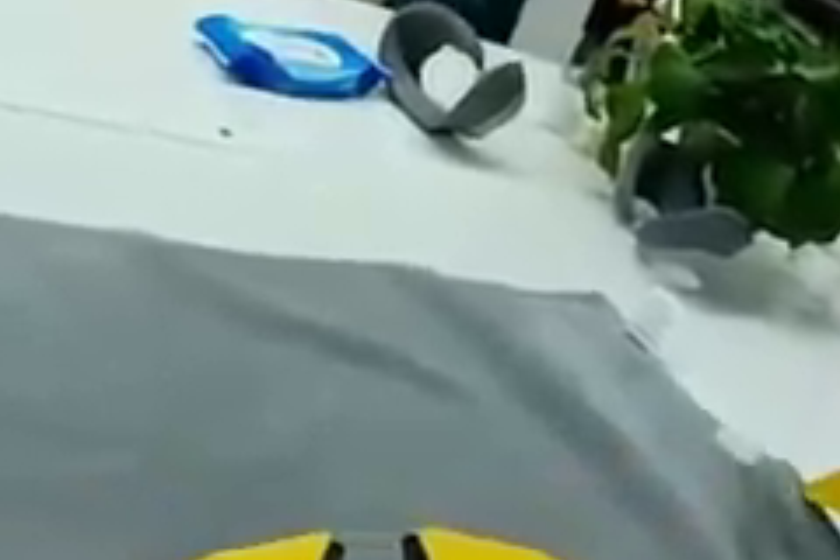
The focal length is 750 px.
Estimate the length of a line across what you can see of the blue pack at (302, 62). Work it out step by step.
True span: about 18.5 cm
Opposite edges: (203, 46), (383, 76)
Span in the image = sqrt((383 - 203)^2 + (76 - 46)^2) = 182 px
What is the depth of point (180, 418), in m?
0.293
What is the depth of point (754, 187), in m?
0.670
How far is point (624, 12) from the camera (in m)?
1.584
